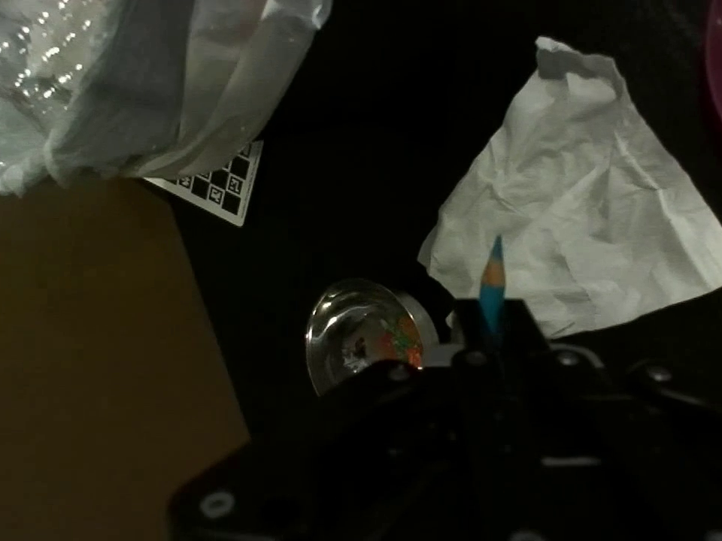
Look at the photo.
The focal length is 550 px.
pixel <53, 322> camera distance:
52.0 centimetres
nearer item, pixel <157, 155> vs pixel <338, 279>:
Pixel <157, 155>
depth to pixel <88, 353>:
53.1 centimetres
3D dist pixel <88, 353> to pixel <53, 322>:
4.1 centimetres
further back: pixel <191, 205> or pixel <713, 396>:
Pixel <191, 205>
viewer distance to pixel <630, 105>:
30.7 centimetres
